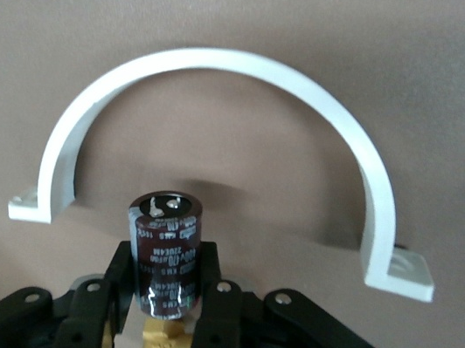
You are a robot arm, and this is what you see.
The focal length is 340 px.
How wide is the electrolytic capacitor at pixel x=165, y=252 from the gripper's point of view?
a: 27 mm
b: 16 mm
c: 10 mm
d: 45 mm
a

I need the length of the electrolytic capacitor at pixel x=165, y=252.
a: 18 mm
b: 25 mm
c: 53 mm
d: 37 mm
c

What distance separates the electrolytic capacitor at pixel x=165, y=252 from the camera?
a: 82 mm
b: 130 mm
b

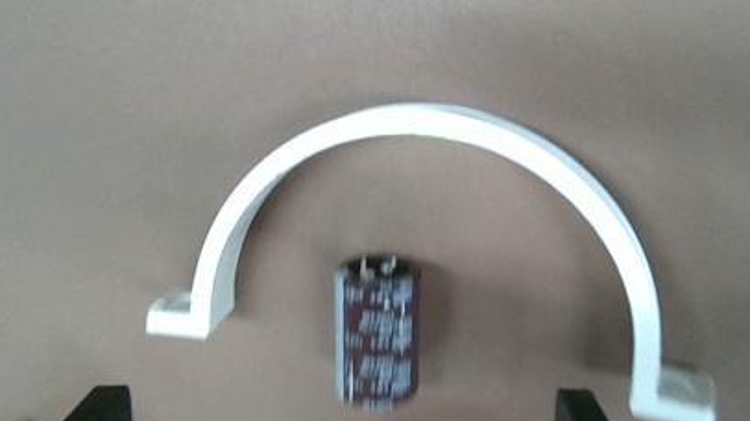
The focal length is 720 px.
How wide is the dark cylindrical capacitor at pixel x=379, y=333 from the gripper's point of view?
a: 27 mm
b: 57 mm
a

I need the length of the dark cylindrical capacitor at pixel x=379, y=333.
a: 25 mm
b: 12 mm
c: 53 mm
c

What distance separates the dark cylindrical capacitor at pixel x=379, y=333 from the camera?
a: 443 mm
b: 239 mm
b

